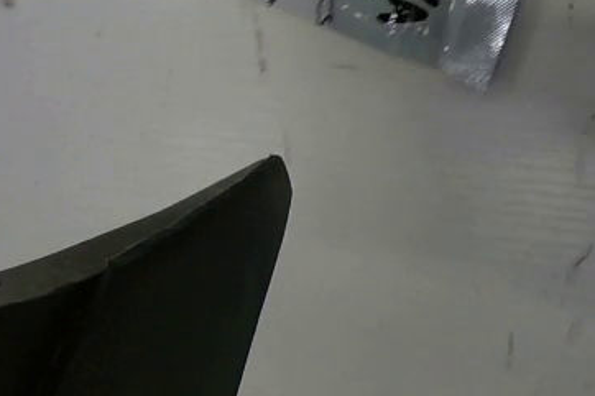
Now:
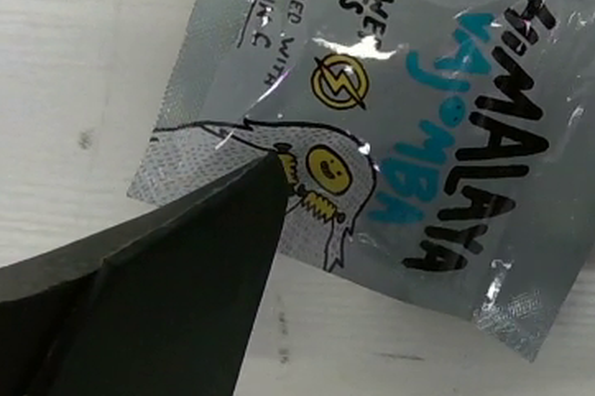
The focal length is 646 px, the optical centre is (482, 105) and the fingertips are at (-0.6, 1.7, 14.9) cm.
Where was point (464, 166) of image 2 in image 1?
out of view
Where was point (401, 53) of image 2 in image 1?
out of view
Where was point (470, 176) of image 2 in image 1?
out of view
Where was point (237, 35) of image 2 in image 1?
out of view
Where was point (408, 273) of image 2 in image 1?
[382, 27]
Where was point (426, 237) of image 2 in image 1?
out of view
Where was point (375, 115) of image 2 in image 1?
out of view
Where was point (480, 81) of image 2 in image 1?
out of view
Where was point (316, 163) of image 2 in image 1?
out of view
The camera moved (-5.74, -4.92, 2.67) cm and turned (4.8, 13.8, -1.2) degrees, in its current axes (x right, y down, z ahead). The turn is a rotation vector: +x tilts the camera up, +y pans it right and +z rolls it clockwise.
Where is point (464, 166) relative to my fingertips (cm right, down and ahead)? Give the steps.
In image 1: out of view, so can't triangulate
Depth by eye ≈ 14.8 cm
Right of the camera = (x - centre x) × depth / focal length = (464 - 482) × 14.8 / 646 = -0.4 cm
Down from the camera = (y - centre y) × depth / focal length = (166 - 105) × 14.8 / 646 = 1.4 cm
From the fingertips = (right, down, depth) - fingertips = (-0.4, 1.4, 14.8) - (-0.6, 1.7, 14.9) = (0.2, -0.3, -0.1) cm
Is that point where the fingertips would close? yes
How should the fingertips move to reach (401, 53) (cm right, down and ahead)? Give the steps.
In image 1: out of view, so can't triangulate
Depth by eye ≈ 14.5 cm
Right of the camera = (x - centre x) × depth / focal length = (401 - 482) × 14.5 / 646 = -1.8 cm
Down from the camera = (y - centre y) × depth / focal length = (53 - 105) × 14.5 / 646 = -1.2 cm
From the fingertips = (right, down, depth) - fingertips = (-1.8, -1.2, 14.5) - (-0.6, 1.7, 14.9) = (-1.2, -2.9, -0.4) cm
Is that point where the fingertips would close? no
